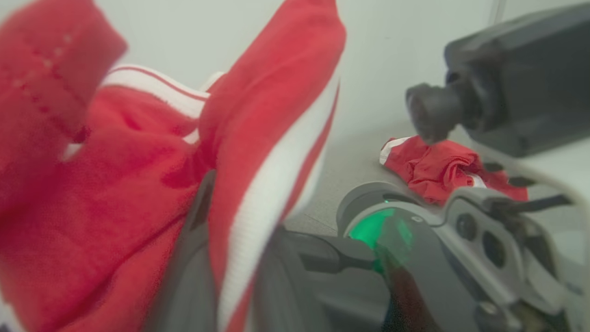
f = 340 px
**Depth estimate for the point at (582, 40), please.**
Approx. 8.8 centimeters

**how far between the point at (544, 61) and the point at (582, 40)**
Approx. 0.9 centimeters

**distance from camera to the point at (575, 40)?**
Approx. 8.8 centimeters

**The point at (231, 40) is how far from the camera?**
Approx. 63.5 centimeters

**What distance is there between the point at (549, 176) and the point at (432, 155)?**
Approx. 50.9 centimeters

